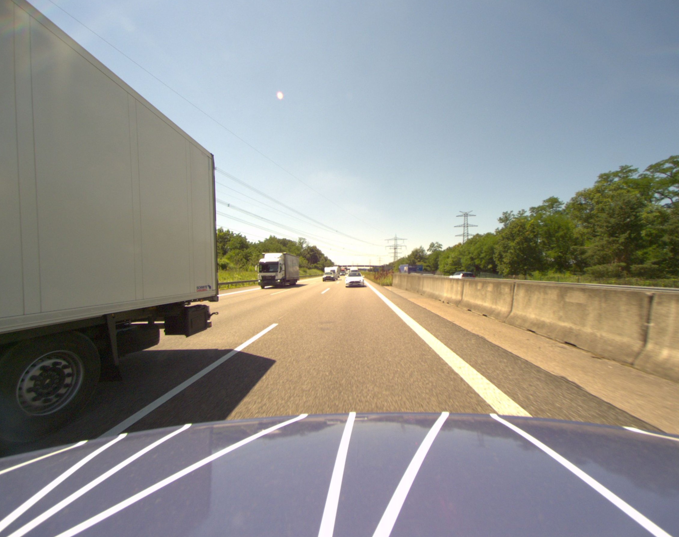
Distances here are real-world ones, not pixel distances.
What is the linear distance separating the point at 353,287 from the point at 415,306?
1450 cm

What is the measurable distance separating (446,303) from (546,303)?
6259mm

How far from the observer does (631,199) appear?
41.9 metres

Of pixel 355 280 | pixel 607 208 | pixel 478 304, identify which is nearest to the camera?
pixel 478 304

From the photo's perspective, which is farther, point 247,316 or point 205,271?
point 247,316

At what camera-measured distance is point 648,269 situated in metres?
38.3

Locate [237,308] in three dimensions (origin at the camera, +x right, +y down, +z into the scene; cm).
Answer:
(-488, 194, 1339)

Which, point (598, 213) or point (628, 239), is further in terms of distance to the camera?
point (598, 213)

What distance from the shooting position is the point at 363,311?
36.8 ft

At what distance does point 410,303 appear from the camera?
1301 cm

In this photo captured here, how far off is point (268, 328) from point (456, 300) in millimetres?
7760

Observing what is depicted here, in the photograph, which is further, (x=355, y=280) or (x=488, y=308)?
(x=355, y=280)

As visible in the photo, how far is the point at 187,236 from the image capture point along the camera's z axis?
16.3 ft

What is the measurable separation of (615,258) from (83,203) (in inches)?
2465

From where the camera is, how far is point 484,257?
231 feet

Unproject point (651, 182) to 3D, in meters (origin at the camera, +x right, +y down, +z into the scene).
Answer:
(62.19, -16.98, 52.02)

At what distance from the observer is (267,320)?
973 cm

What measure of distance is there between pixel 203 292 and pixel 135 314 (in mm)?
1649

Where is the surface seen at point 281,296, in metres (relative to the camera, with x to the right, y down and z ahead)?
(-4.09, 1.98, 19.66)

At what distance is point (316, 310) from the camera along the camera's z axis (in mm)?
11840

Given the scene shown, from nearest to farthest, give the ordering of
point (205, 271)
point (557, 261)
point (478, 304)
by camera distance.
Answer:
point (205, 271) → point (478, 304) → point (557, 261)

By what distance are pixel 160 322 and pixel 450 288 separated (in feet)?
35.9

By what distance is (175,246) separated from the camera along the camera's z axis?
182 inches
